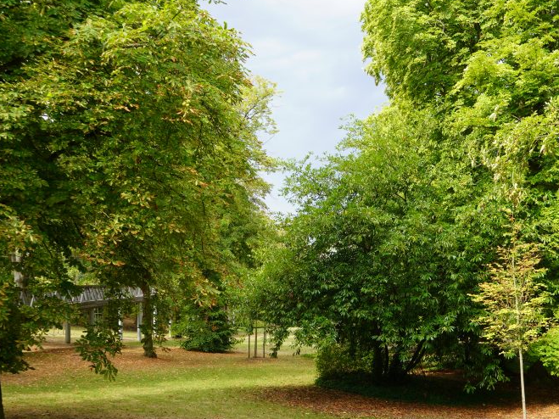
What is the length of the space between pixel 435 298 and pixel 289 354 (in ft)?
80.0

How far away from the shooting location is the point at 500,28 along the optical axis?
18309 millimetres

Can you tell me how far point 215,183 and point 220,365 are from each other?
18576 millimetres

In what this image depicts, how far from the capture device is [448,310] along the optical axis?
1704cm

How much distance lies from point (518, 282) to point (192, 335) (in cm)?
2474

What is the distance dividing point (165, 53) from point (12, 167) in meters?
3.22

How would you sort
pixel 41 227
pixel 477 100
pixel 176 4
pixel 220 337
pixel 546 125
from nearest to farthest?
pixel 546 125 < pixel 176 4 < pixel 41 227 < pixel 477 100 < pixel 220 337

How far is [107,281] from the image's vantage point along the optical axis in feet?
40.0

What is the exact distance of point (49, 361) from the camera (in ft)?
86.5

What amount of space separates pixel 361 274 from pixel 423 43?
8.45m

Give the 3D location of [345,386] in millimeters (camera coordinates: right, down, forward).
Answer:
(2533, 6727, 21001)

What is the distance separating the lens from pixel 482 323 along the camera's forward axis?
16.8 meters

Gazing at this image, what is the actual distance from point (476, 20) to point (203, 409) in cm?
1529

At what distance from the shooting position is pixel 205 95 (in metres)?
10.7

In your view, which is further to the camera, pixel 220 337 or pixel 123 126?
pixel 220 337

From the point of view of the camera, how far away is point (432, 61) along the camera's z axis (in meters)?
20.2

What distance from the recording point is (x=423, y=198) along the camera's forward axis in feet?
59.9

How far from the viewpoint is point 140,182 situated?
10477 millimetres

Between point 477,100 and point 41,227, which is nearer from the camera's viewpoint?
point 41,227

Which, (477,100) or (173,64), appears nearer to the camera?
(173,64)

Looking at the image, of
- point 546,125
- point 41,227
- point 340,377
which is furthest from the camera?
point 340,377

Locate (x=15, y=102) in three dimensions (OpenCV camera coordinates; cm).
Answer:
(-416, -171, 963)

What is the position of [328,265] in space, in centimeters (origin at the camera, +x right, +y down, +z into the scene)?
(170, 189, 1895)
